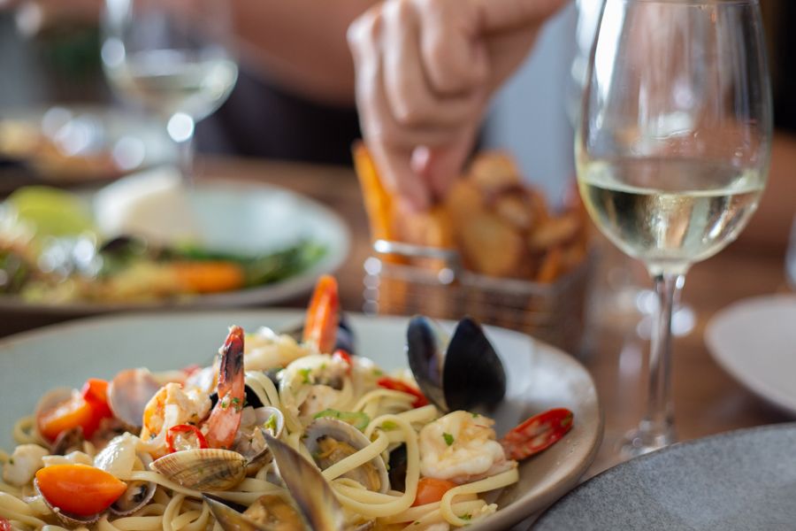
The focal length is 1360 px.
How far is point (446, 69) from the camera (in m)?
0.660
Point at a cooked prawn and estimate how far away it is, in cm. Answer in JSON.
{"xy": [228, 393], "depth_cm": 50.5}
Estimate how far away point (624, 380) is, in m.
0.671
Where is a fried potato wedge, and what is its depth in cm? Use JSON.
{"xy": [374, 196], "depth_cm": 71.5}
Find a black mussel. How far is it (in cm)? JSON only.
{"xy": [455, 365], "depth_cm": 54.3}
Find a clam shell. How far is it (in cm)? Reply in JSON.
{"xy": [202, 468], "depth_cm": 49.1}
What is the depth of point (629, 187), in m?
0.543
